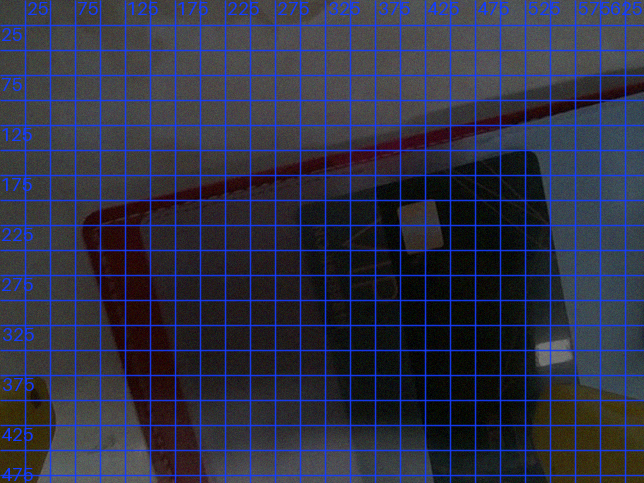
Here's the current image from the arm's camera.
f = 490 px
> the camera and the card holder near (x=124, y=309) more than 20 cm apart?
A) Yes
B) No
B) No
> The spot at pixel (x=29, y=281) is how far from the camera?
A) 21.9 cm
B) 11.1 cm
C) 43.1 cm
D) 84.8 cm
B) 11.1 cm
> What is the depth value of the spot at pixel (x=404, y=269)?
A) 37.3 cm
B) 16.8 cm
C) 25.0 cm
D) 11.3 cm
D) 11.3 cm
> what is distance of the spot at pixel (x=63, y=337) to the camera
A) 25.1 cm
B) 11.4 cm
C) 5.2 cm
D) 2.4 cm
B) 11.4 cm
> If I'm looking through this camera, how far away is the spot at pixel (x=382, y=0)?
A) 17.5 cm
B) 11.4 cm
B) 11.4 cm
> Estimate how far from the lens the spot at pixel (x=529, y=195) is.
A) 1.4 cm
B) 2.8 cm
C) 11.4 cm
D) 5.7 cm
C) 11.4 cm
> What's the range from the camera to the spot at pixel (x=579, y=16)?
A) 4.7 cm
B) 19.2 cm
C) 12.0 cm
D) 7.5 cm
C) 12.0 cm
